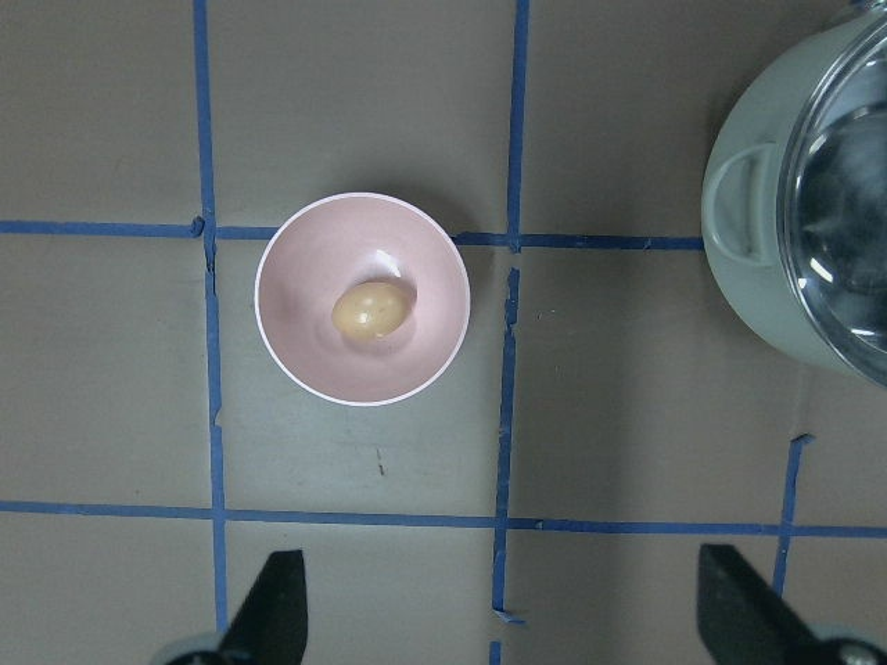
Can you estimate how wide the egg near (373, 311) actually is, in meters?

0.056

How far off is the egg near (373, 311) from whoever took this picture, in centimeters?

47.0

